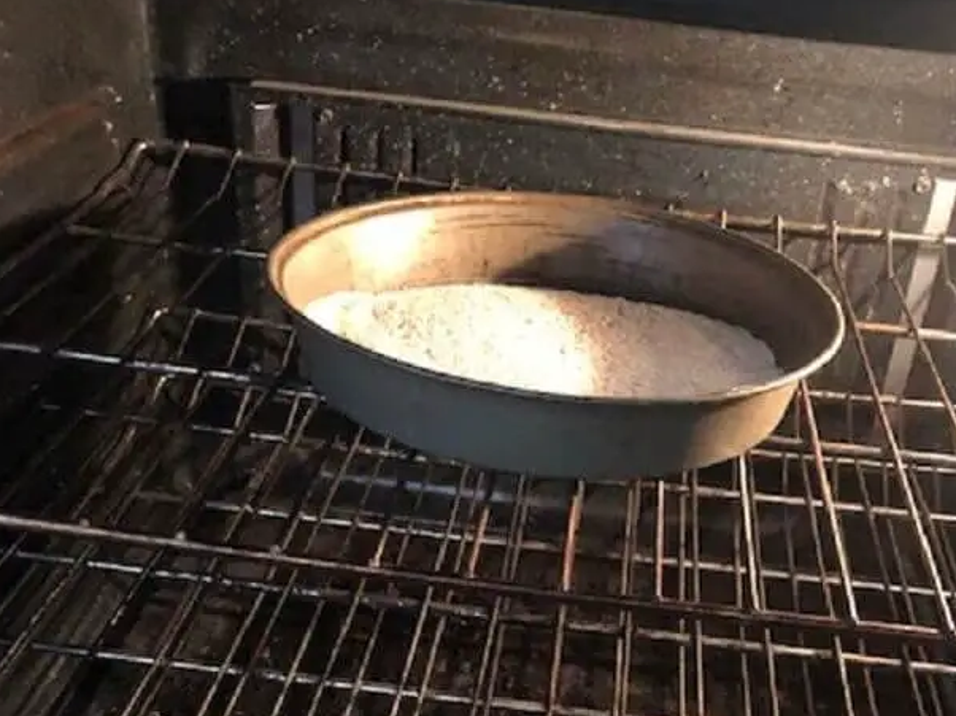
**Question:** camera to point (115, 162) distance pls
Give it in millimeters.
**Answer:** 909mm

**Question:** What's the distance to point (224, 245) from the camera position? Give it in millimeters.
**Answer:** 962mm

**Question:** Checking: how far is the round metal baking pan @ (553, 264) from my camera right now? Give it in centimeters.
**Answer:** 89.5cm

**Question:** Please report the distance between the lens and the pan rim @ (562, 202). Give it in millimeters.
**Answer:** 886mm

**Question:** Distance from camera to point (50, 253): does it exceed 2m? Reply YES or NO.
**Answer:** NO

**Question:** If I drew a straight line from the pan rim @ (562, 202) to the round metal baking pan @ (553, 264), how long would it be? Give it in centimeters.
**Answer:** 2.7cm

